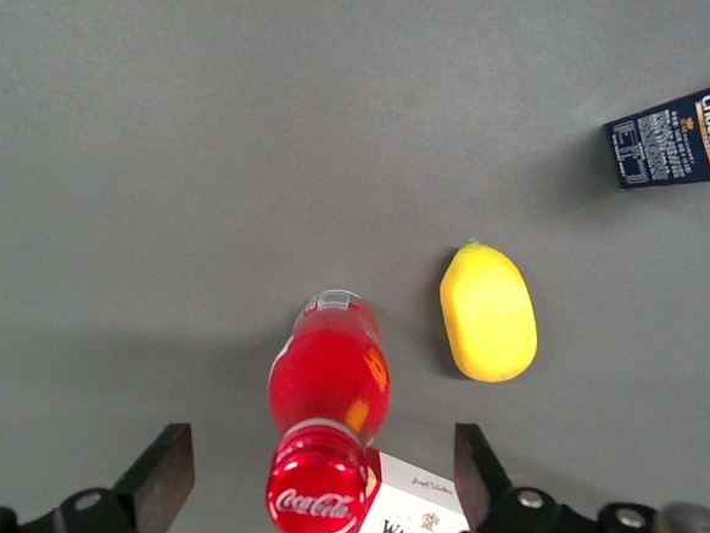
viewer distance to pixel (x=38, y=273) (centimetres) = 29.5
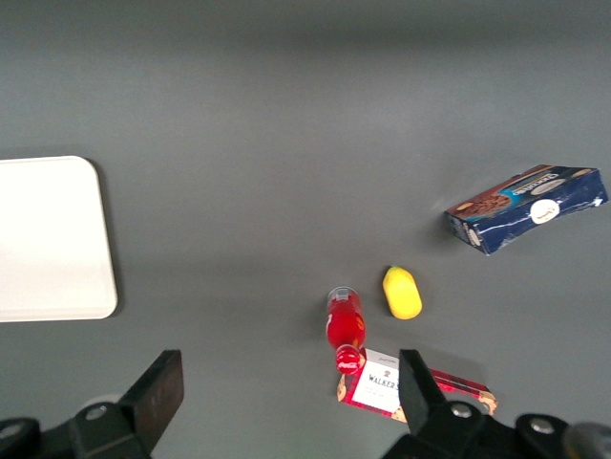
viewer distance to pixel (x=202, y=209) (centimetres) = 57.6
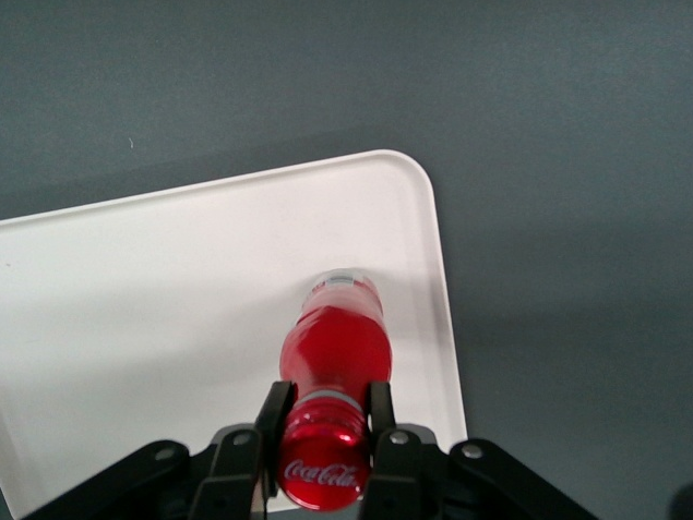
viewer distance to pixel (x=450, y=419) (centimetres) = 32.8
